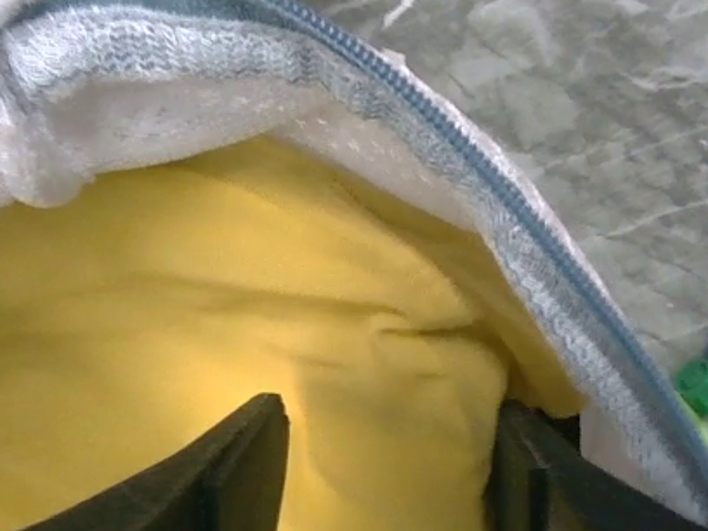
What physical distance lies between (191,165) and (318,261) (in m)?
0.03

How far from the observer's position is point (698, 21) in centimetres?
20.0

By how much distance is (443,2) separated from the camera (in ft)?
0.68

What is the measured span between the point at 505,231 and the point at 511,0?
13.7 centimetres

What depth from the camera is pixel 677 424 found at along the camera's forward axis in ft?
0.30

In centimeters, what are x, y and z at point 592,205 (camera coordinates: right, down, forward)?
(6.8, -1.7, 20.9)

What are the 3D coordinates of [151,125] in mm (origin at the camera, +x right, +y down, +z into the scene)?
(-27, -19, 106)

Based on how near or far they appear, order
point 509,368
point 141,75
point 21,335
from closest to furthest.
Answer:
point 141,75 → point 509,368 → point 21,335

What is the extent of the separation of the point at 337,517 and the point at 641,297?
0.11 m

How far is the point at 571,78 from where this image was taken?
20.6cm

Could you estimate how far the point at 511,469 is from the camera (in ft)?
0.37

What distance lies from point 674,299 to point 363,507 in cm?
11.6

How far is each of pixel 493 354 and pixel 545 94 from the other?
9.7 centimetres

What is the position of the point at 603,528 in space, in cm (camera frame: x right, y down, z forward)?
(2.7, 2.8, 7.7)

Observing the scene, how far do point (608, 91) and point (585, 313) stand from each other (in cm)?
13.5

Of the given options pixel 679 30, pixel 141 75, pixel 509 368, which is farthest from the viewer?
pixel 679 30

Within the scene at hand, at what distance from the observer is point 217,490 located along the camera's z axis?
0.321 ft

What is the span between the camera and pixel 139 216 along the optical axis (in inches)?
5.87

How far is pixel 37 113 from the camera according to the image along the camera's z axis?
0.306ft

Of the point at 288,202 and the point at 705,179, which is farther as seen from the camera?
the point at 705,179

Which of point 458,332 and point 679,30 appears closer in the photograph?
point 458,332

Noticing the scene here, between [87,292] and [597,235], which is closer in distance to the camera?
[87,292]

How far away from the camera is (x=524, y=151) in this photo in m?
0.21
